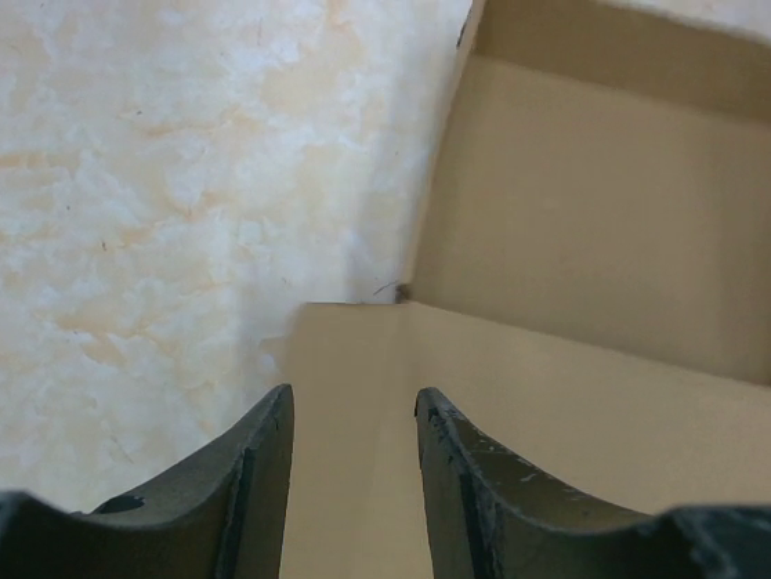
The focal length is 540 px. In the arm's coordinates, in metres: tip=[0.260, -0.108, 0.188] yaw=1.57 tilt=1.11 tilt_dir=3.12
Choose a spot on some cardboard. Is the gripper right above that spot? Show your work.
Cardboard: at (607, 207)
Going straight down, the gripper lands at: (356, 430)
Offset right in the image ≈ 0.164 m
Offset up in the image ≈ 0.144 m
Image right, in the arm's axes = (cos(yaw), sin(yaw)) = (cos(1.57), sin(1.57)) = (0.001, 1.000)
Image up, in the arm's axes = (-sin(yaw), cos(yaw)) = (-1.000, 0.001)
Move = offset right * image right + offset up * image up = 0.164 * (0.001, 1.000) + 0.144 * (-1.000, 0.001) = (-0.144, 0.164) m
Target = tip + move = (0.260, -0.108) + (-0.144, 0.164) = (0.116, 0.056) m
Length of the move = sqrt((-0.144)^2 + 0.164^2) = 0.218 m
Lined up (within 0.02 m)? 0.218 >= 0.02, so no
